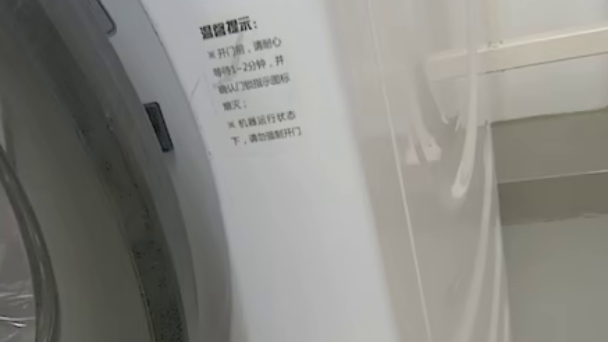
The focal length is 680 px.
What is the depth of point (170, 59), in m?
0.26
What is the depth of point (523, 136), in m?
1.03
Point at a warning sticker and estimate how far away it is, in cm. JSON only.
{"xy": [251, 74], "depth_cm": 24.5}
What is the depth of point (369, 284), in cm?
27.6
